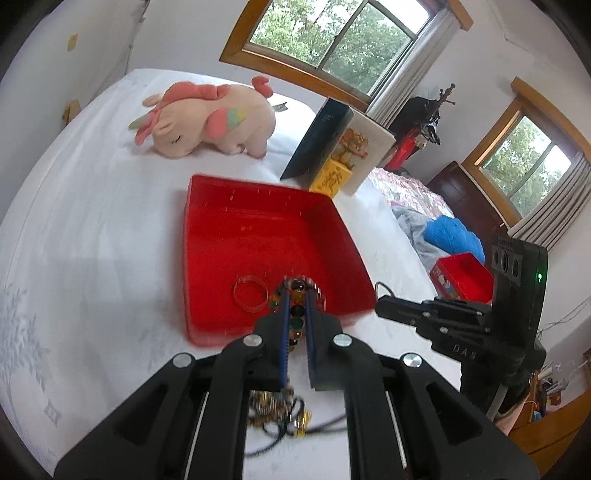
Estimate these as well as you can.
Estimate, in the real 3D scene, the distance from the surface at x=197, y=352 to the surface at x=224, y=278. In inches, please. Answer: 4.3
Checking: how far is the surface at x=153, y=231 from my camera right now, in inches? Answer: 11.1
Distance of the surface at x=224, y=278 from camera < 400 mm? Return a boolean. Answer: True
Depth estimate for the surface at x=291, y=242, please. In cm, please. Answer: 39.4
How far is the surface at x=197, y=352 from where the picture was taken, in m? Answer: 0.218
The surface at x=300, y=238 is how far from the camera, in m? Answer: 0.413
